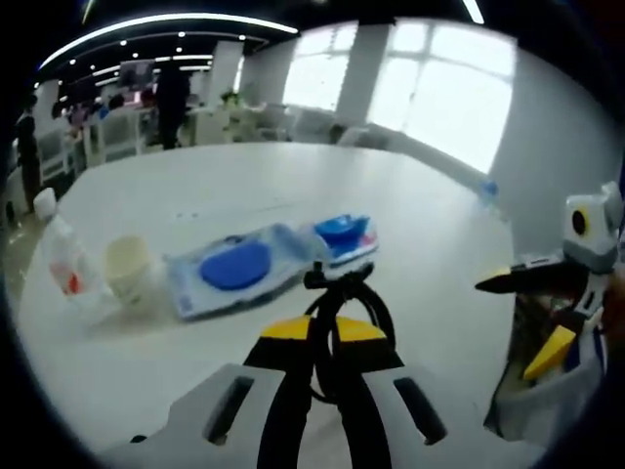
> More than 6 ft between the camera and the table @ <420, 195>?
no
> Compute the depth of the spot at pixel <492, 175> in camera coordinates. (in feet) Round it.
Depth: 5 ft.
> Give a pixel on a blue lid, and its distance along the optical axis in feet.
<234, 266>, 1 ft
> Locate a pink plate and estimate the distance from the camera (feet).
I can't answer that: there isn't a pink plate in the photo.
